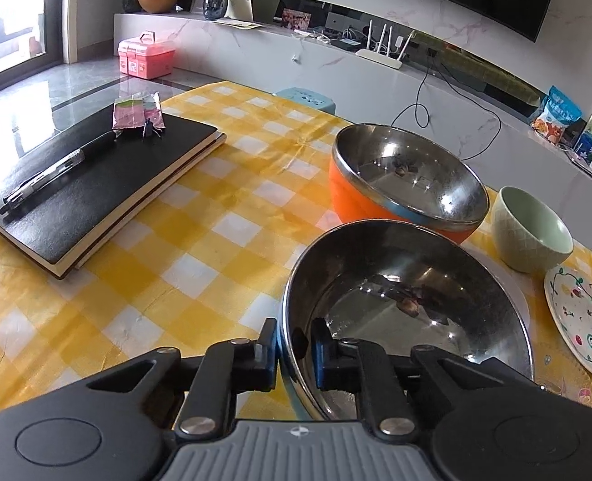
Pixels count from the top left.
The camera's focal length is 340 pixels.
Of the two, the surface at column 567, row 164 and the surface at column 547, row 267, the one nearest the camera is the surface at column 547, row 267.
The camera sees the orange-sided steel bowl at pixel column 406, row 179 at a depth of 10.1 inches.
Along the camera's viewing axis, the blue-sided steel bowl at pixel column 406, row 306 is 7.0 inches out.
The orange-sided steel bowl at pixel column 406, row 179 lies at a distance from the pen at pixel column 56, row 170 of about 10.8 inches.
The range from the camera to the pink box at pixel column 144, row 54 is 51.4 inches.
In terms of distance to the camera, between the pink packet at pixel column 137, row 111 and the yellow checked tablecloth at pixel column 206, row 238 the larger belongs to the pink packet.
